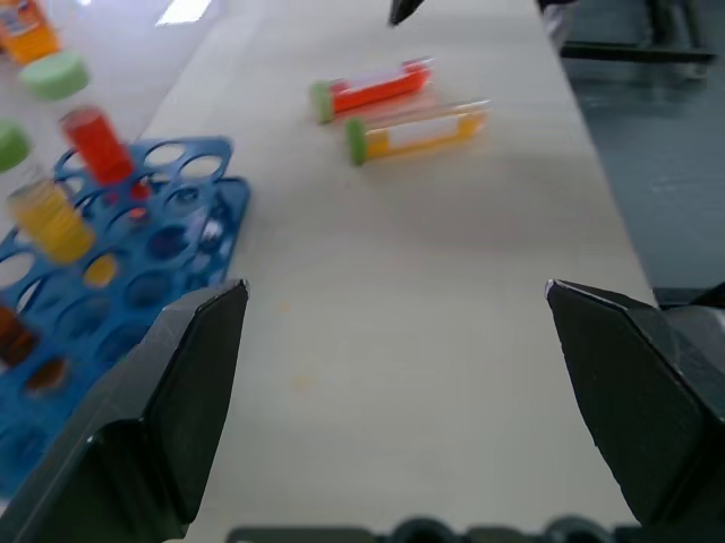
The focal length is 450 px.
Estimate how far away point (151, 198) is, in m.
0.296
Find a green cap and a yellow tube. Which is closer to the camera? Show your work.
Green cap: at (53, 78), depth ≈ 24.7 cm
Yellow tube: at (424, 129), depth ≈ 34.5 cm
Comparison: 24.7 < 34.5
Answer: green cap
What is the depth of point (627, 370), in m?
0.072
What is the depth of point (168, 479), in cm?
6.3
